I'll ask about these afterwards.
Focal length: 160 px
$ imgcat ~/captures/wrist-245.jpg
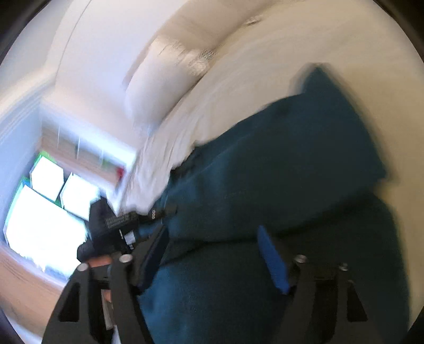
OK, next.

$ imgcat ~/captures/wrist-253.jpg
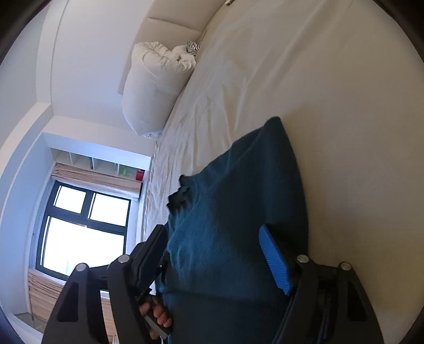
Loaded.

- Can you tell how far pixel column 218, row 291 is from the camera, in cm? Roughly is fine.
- ~15 cm
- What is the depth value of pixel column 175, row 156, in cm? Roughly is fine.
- ~53 cm
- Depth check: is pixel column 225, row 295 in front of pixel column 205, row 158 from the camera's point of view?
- yes
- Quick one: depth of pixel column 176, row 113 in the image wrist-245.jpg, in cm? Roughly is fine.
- ~87 cm
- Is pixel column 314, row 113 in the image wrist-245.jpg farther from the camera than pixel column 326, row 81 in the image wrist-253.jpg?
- yes
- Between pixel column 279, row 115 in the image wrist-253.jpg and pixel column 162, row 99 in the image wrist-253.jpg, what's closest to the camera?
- pixel column 279, row 115 in the image wrist-253.jpg
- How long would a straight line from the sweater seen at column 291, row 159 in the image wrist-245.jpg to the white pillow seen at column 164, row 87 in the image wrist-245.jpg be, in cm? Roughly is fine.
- ~105 cm
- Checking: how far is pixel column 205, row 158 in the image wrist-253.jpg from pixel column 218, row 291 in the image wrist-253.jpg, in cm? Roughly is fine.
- ~22 cm
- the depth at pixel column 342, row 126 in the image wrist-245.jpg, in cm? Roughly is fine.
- ~11 cm
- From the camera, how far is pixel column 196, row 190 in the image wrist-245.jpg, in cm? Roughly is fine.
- ~25 cm
